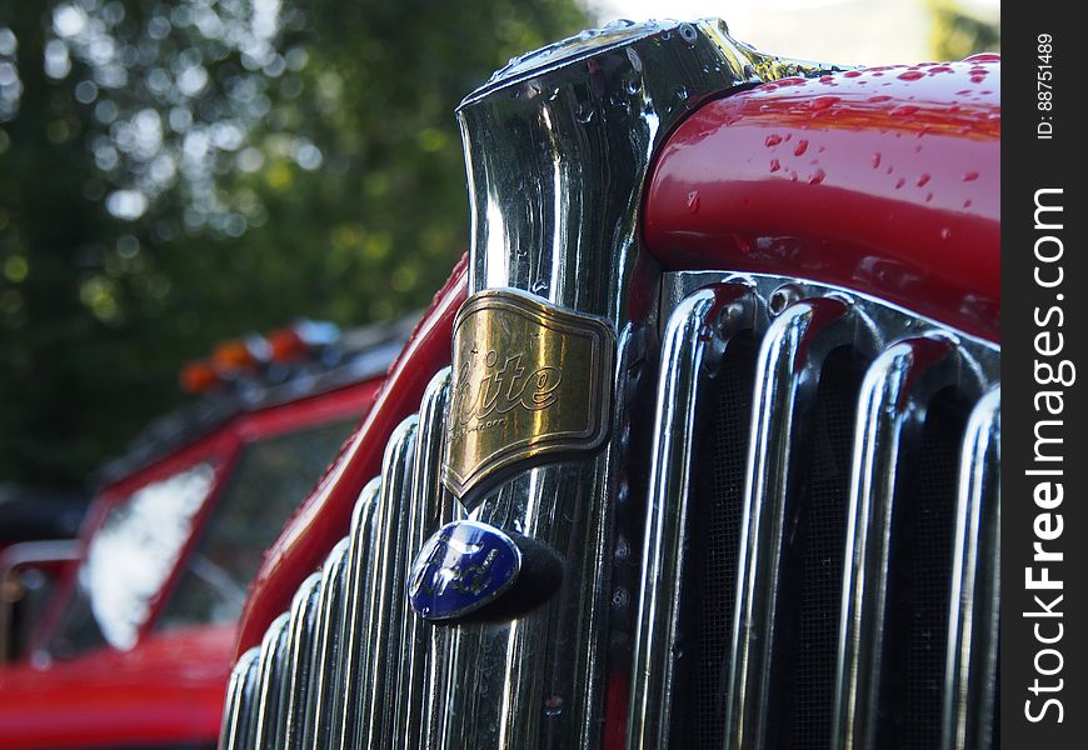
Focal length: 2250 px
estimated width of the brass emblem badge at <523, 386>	7 centimeters.
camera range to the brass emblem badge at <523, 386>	94 centimeters.
